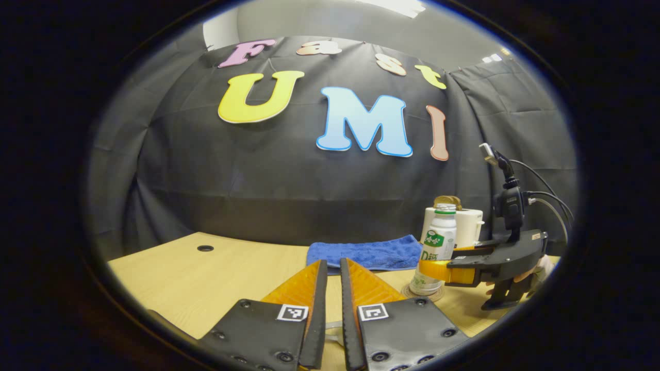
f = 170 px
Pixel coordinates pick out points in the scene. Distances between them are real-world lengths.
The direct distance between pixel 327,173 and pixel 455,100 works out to 100.2 centimetres.
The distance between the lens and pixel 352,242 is 60.0 centimetres.
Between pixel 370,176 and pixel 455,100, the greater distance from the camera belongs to pixel 455,100.
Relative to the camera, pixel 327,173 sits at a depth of 57.9 centimetres.
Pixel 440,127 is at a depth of 62.8 centimetres.
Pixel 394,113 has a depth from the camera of 59.9 centimetres.
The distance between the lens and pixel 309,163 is 57.0 centimetres.
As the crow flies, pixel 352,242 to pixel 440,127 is 71.7 centimetres.
